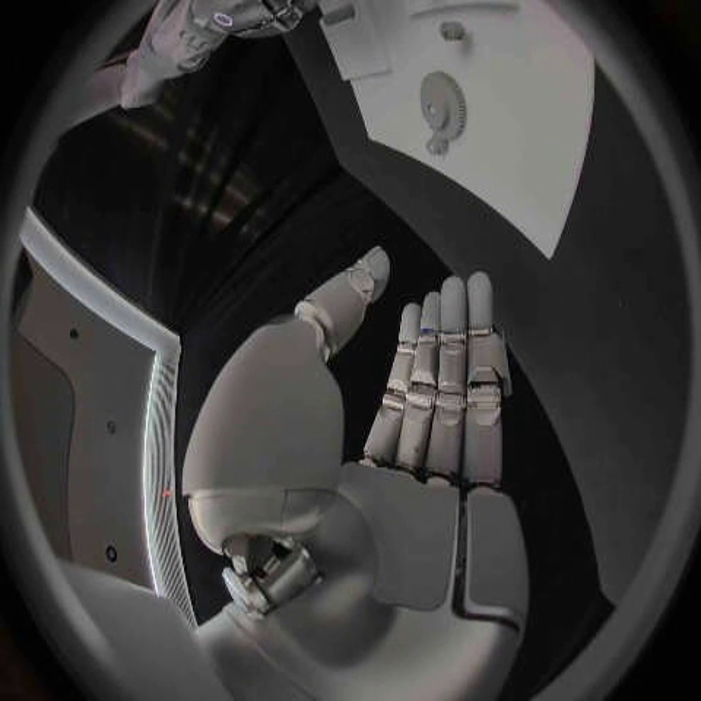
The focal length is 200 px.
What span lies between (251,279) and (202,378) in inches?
27.06

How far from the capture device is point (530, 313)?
0.630ft

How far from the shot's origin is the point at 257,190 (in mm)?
1162

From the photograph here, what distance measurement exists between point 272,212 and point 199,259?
2.193 ft

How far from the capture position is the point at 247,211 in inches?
48.79

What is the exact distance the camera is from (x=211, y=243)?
122.5 cm

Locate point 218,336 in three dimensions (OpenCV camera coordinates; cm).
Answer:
(-100.1, -8.4, 125.6)

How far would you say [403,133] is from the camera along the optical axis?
8.99 inches

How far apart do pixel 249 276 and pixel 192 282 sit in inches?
22.33

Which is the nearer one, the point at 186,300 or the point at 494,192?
the point at 494,192

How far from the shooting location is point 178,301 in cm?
130.7

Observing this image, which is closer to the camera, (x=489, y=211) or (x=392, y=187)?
(x=489, y=211)

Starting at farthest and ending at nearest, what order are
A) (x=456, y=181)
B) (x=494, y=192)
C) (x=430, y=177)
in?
(x=430, y=177), (x=456, y=181), (x=494, y=192)

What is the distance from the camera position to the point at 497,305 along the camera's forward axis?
10.31 inches

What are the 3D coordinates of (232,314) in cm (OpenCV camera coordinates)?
(-88.5, -21.1, 127.7)

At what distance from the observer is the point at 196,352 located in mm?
1278

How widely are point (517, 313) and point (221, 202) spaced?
5.445ft
